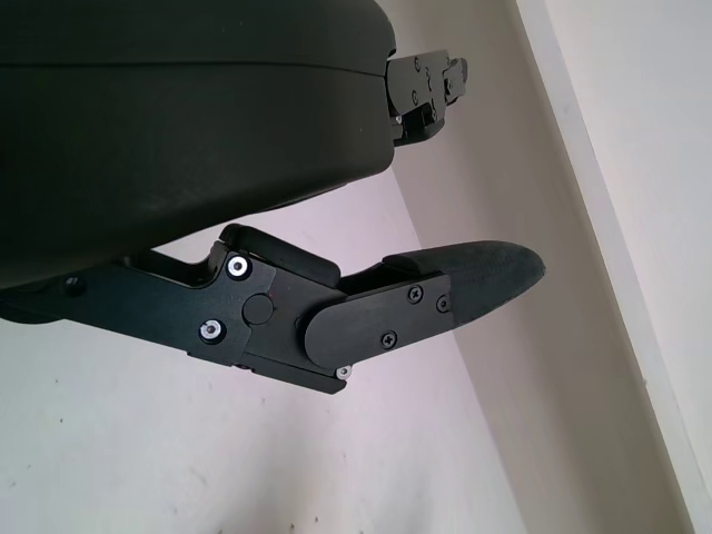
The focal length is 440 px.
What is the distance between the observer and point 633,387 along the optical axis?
38.3 cm

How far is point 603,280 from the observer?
0.375 m

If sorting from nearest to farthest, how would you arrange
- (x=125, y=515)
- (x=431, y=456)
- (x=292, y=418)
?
1. (x=125, y=515)
2. (x=292, y=418)
3. (x=431, y=456)

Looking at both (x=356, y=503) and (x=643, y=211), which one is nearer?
(x=356, y=503)

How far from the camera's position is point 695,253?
373 millimetres

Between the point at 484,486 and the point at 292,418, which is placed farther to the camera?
the point at 484,486

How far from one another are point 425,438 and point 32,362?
0.277m

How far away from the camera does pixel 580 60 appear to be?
0.370 metres

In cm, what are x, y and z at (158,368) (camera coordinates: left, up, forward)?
(8.6, -4.6, 19.0)

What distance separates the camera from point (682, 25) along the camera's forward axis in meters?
0.357

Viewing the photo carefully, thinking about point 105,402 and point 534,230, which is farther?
point 534,230

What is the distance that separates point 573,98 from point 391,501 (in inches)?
13.15

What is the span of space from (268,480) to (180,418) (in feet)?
0.197

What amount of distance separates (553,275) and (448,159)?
0.474 ft

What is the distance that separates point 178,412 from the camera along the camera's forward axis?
192mm

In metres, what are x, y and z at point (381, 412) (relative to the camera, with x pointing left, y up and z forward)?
(-0.018, -0.106, 0.309)

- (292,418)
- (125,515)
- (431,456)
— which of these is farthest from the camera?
(431,456)

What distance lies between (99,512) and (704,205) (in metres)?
0.465

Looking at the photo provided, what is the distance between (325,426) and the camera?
262 millimetres

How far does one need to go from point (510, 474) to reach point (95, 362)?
1.349 feet

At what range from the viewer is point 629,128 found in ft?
1.217

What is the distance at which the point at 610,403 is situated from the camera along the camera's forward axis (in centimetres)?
39.5

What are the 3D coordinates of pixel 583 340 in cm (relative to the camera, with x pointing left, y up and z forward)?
(-20.7, -7.1, 39.3)
